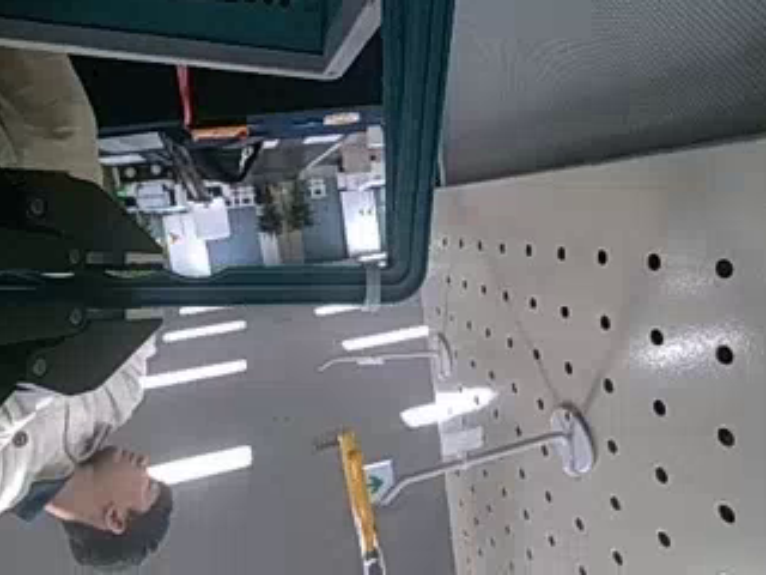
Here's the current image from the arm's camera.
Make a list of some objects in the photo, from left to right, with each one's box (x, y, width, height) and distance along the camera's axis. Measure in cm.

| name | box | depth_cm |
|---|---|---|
| ceiling light | [139, 359, 110, 32] | 425.4 |
| ceiling light | [148, 446, 106, 40] | 349.8 |
| ceiling light | [163, 321, 84, 22] | 471.2 |
| metal pegboard hook | [381, 405, 215, 103] | 26.0 |

